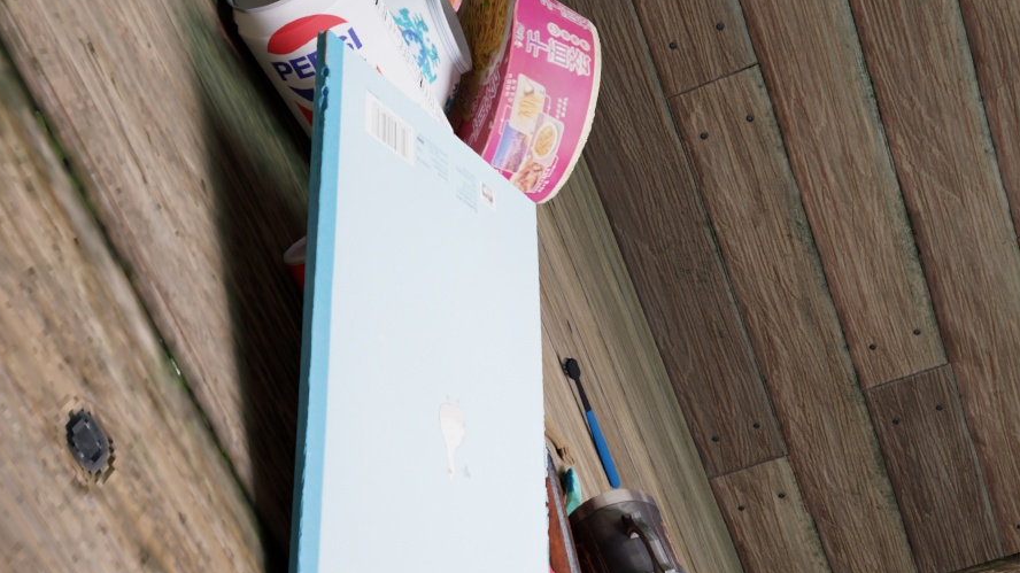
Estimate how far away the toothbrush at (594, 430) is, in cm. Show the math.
Edge pixels: (566, 357), (619, 488)
Real span parallel to the image plane ~ 15.7 cm
Span in the image = sqrt((619 - 566)**2 + (488 - 357)**2) = 141 px
Focal length ~ 1050 px
Depth = focal length * real span / span in the image = 1050 * 15.7 / 141 = 116.9 cm
